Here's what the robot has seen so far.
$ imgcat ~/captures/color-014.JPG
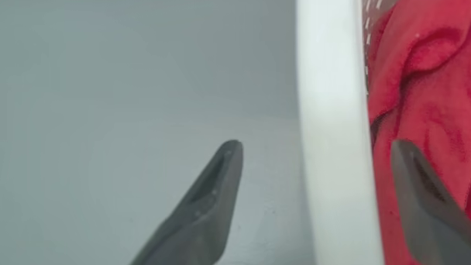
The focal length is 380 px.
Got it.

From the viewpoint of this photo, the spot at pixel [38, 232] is ten inches away.
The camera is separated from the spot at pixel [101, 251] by nine inches.
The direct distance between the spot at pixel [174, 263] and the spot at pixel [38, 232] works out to eight inches.
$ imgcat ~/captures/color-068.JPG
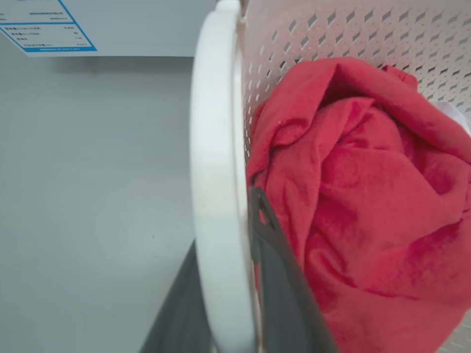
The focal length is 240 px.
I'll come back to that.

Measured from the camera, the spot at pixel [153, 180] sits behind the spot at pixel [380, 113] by four inches.
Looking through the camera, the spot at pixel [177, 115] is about nine inches away.
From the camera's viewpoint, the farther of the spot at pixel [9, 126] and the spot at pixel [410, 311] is the spot at pixel [9, 126].
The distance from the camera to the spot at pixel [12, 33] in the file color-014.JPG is eleven inches.
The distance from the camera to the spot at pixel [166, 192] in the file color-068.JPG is nine inches.
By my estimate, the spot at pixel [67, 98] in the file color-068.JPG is nine inches from the camera.
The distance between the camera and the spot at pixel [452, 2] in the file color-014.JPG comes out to four inches.
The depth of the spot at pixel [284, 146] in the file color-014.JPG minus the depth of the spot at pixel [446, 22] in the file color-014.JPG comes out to five inches.
